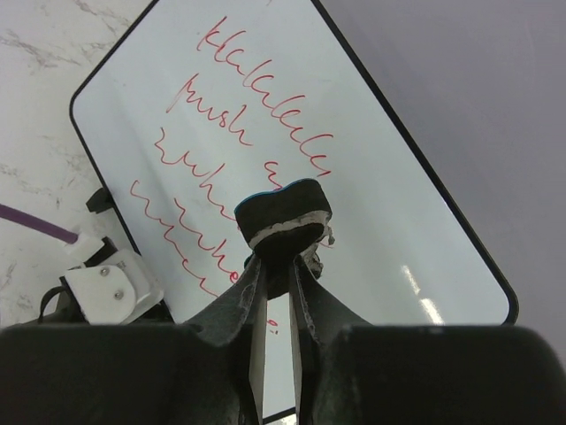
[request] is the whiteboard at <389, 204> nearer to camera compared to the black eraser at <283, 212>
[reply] no
